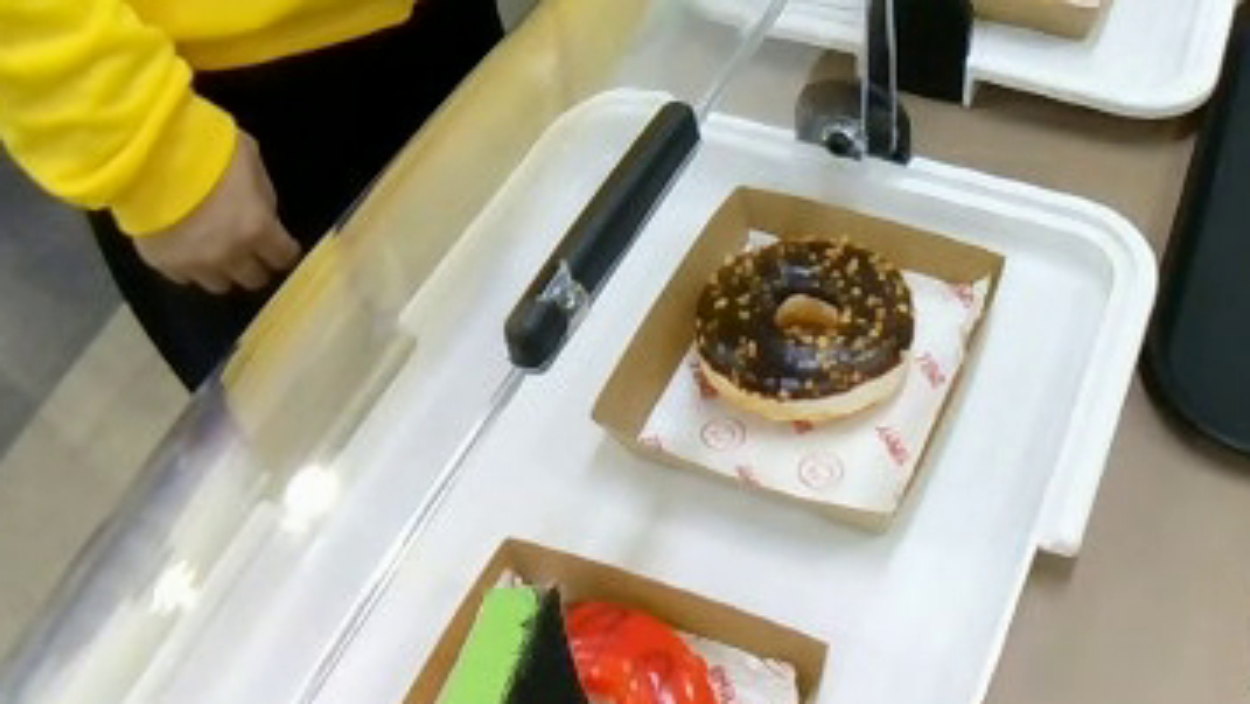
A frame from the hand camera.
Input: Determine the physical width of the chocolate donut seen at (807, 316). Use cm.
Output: About 8.9 centimetres
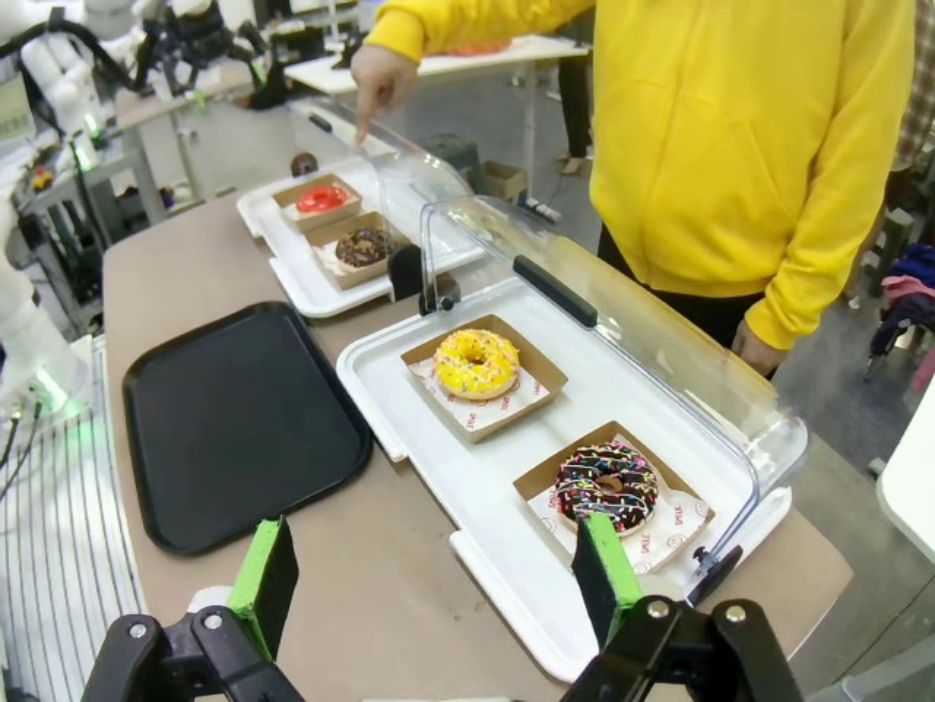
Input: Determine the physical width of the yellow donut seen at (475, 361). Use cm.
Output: About 8.8 centimetres
